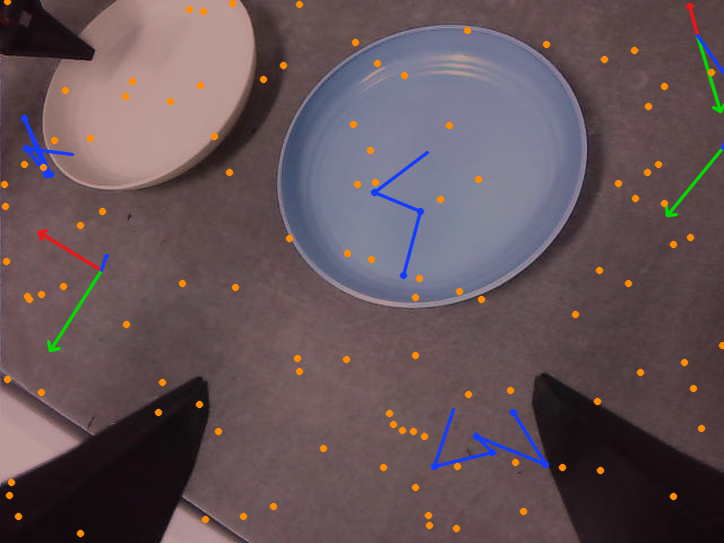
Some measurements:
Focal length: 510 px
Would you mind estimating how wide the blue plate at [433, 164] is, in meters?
0.198 m
